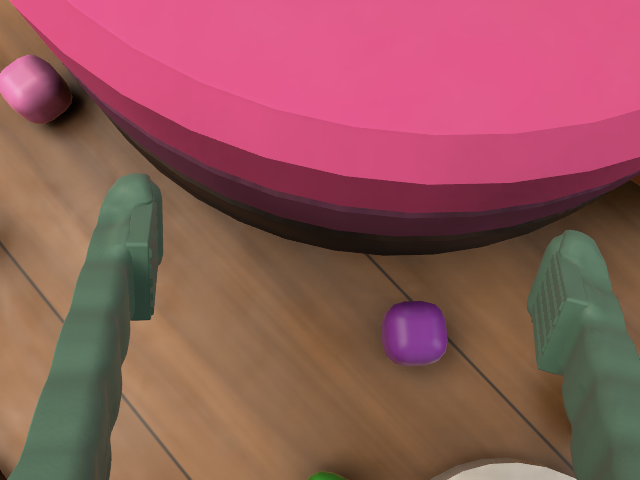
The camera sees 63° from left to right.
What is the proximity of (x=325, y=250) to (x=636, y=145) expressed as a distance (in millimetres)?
142

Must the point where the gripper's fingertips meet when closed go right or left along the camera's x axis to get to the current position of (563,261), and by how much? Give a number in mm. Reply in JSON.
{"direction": "right", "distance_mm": 63}

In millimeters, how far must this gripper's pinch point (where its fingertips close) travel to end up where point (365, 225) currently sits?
33

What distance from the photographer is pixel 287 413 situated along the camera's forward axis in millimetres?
240

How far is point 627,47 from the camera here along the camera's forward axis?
15.6 centimetres

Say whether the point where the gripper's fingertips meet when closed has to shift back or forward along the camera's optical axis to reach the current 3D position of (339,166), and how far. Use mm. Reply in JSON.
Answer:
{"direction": "back", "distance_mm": 21}

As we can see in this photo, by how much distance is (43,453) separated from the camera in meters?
0.080

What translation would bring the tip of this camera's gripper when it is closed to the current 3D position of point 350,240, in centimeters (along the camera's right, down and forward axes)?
(0.3, -0.1, 5.8)

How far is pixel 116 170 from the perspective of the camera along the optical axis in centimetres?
26.7

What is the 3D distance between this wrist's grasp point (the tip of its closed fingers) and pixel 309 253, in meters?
0.083

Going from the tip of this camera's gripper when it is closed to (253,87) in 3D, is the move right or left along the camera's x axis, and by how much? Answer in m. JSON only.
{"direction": "left", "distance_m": 0.030}

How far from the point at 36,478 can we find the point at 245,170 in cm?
11.8

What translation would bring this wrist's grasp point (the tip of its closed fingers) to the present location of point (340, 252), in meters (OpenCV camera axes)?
(0.000, 0.005, 0.082)

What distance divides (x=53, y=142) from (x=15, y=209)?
3.9cm

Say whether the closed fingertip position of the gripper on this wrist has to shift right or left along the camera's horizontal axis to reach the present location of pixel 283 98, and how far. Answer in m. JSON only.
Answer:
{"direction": "left", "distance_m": 0.021}

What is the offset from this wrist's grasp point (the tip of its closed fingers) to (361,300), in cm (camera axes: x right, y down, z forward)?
(1.0, 2.8, 7.6)

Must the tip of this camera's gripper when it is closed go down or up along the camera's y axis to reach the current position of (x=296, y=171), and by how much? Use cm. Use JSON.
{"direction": "up", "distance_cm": 2.3}

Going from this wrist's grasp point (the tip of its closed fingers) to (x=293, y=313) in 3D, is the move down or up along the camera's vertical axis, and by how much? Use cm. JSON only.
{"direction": "down", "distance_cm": 3.4}

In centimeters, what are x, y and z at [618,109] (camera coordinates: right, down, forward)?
(8.7, -3.8, 15.1)

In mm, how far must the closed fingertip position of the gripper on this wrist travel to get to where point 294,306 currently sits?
85
